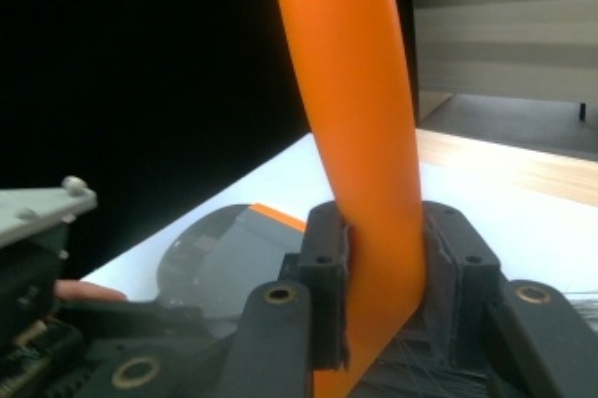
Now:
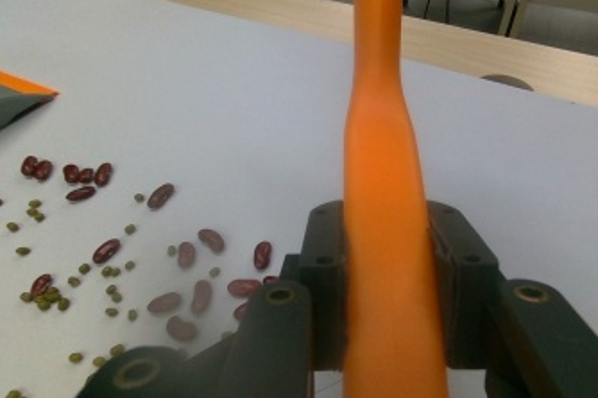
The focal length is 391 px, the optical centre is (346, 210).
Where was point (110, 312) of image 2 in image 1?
out of view
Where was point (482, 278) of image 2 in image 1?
on the gripper
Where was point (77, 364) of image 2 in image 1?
out of view
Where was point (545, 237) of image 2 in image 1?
out of view
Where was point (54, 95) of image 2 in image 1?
hidden
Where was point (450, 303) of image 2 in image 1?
on the gripper
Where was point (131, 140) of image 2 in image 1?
hidden
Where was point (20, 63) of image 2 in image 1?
hidden
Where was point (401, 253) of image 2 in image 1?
moved
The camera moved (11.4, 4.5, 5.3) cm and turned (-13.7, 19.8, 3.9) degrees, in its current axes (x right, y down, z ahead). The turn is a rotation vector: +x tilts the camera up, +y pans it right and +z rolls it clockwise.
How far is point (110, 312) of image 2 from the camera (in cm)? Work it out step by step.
Match in image 1: out of view, so can't triangulate
Depth: about 17.8 cm
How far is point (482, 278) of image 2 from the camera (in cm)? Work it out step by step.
Match in image 1: it moves with the camera, so can't triangulate
Depth: about 7.3 cm
